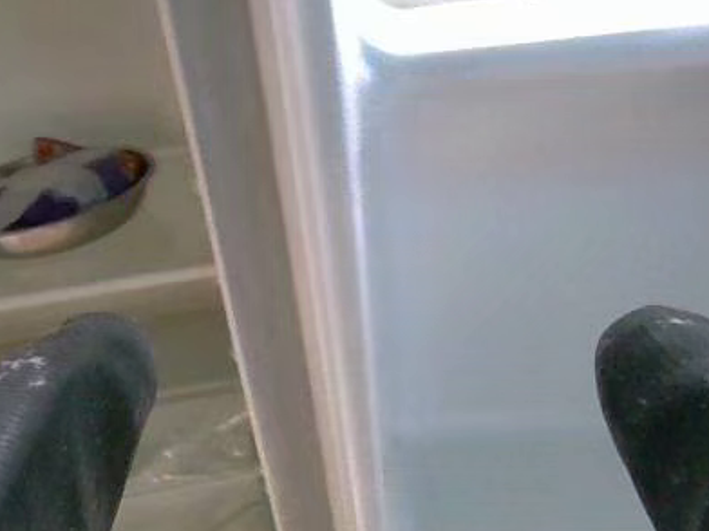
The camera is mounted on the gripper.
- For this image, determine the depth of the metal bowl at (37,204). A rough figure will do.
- 52 cm
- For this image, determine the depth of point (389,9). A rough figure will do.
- 19 cm
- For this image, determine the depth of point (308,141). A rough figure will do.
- 21 cm
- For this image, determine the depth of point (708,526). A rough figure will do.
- 8 cm
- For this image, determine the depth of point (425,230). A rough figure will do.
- 24 cm
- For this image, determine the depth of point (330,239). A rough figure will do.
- 23 cm
